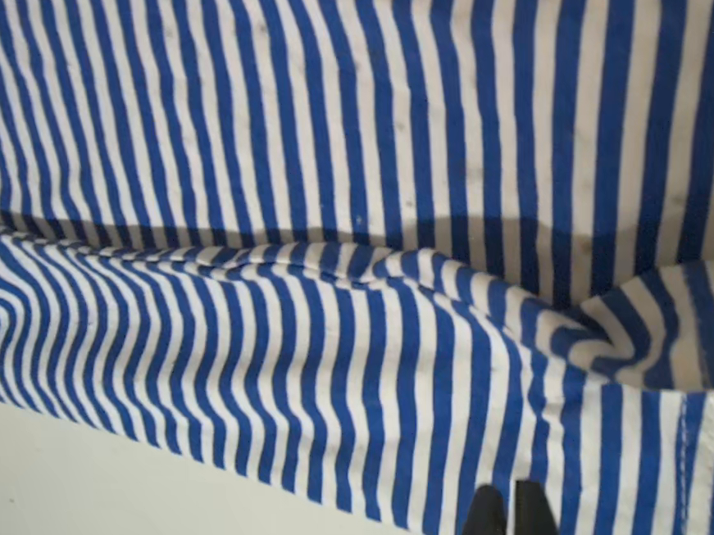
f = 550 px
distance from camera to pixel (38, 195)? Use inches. 8.2in
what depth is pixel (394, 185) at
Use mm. 137mm
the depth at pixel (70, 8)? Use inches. 6.6in
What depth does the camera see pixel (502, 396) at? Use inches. 5.7in
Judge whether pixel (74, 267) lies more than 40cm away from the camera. no
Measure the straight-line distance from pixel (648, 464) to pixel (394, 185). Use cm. 9.1cm
